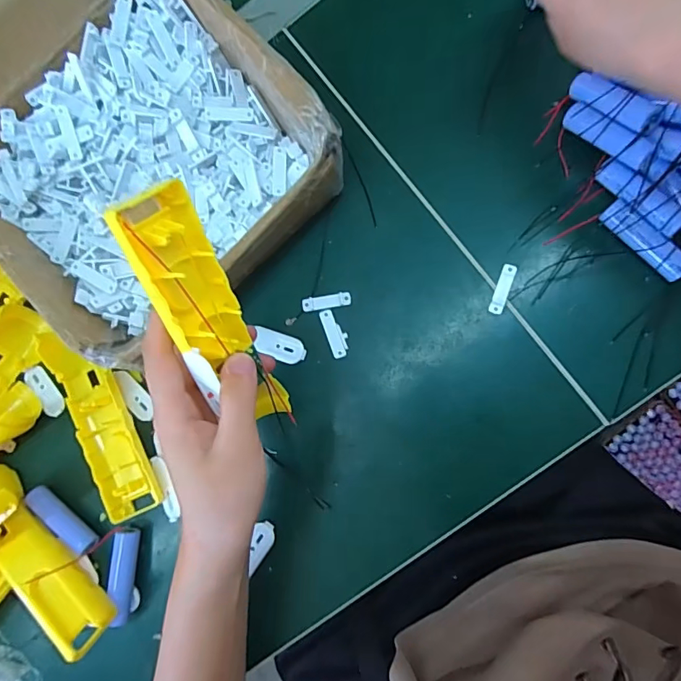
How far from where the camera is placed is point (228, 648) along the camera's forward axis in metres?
0.278

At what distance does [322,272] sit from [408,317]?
0.076m

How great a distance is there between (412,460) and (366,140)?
0.249m

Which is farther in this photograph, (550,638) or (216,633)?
(550,638)

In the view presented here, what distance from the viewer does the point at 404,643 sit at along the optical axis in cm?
39.3

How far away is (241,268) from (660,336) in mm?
295

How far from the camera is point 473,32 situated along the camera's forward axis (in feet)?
1.183

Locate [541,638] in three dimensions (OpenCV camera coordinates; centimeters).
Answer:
(13.7, 20.3, 31.9)

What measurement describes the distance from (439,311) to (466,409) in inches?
2.93

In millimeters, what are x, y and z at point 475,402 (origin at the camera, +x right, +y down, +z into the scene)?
(98, 45, 339)

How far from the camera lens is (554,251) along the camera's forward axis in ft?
1.103

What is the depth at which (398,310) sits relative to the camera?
1.165ft

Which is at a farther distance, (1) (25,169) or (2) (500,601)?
(2) (500,601)

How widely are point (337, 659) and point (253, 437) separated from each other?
0.310 metres

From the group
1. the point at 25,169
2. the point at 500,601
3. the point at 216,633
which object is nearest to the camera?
the point at 216,633

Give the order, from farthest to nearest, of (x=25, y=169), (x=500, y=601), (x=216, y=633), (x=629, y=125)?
1. (x=500, y=601)
2. (x=25, y=169)
3. (x=629, y=125)
4. (x=216, y=633)

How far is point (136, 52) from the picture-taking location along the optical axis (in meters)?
0.336

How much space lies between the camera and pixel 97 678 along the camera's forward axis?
0.363 metres

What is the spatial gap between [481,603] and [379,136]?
1.295ft

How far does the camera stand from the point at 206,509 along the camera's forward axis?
244 millimetres

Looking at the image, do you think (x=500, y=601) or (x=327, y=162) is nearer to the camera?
(x=327, y=162)

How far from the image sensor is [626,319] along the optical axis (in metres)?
0.325

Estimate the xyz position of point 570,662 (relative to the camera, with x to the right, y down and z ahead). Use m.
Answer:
(0.140, 0.196, 0.286)
